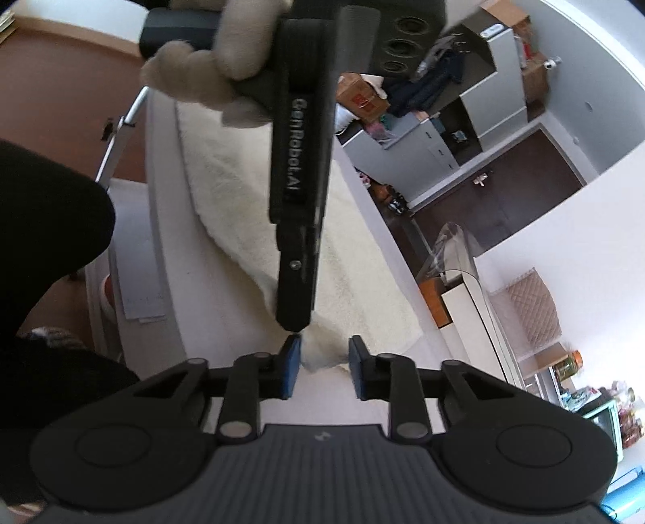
Tell me how much more distant the spot at (x=421, y=121) is than the table at (x=169, y=249). Round it.

208 centimeters

Looking at this photo, what's the depth of the towel at (x=241, y=193)? Round it.

22 centimeters

Give me the depth of the spot at (x=348, y=172). Round it.

50 centimeters

What depth does the camera see the spot at (x=332, y=377) at? Round it.

20 centimeters

Compared to the spot at (x=275, y=346), how much farther from the lens is the spot at (x=492, y=344)? Round it.

20 centimeters

How much more remote from the camera is the spot at (x=541, y=100) than the spot at (x=571, y=270)? Round it.

96 centimeters

